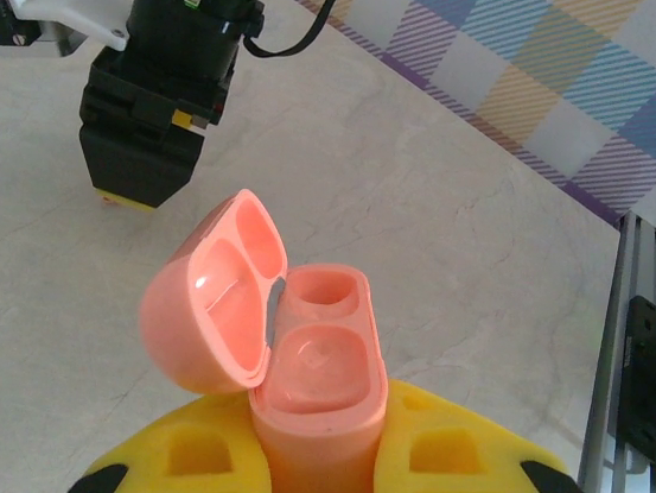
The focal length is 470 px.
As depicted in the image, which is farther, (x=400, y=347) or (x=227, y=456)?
(x=400, y=347)

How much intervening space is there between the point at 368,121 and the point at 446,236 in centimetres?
17.7

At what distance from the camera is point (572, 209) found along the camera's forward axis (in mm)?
604

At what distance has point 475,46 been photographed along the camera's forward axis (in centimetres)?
67.9

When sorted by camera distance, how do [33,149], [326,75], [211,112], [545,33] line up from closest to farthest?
[211,112], [33,149], [326,75], [545,33]

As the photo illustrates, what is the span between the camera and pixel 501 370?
36.9 centimetres

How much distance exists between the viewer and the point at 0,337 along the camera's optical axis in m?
0.241

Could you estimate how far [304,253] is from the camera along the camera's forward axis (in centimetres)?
36.8

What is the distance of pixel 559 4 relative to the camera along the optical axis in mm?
605

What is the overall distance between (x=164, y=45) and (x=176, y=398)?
187 millimetres

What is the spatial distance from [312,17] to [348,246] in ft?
1.502

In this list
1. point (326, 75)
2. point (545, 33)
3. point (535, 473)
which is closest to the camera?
point (535, 473)

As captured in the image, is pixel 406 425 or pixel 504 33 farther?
pixel 504 33

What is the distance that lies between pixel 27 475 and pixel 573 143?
2.365 feet

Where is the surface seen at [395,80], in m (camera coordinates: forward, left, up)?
(0.656, -0.096, 0.236)

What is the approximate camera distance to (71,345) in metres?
0.253

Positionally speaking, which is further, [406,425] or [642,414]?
[642,414]

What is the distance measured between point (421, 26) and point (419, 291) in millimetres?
494

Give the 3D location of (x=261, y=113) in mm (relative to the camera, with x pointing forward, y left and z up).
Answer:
(472, 68, 136)

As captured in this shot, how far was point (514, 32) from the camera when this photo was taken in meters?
0.646

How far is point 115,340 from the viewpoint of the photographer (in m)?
0.265

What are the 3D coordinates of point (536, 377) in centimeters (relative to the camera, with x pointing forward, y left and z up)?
(37.8, -16.8, -10.5)

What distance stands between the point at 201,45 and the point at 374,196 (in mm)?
252
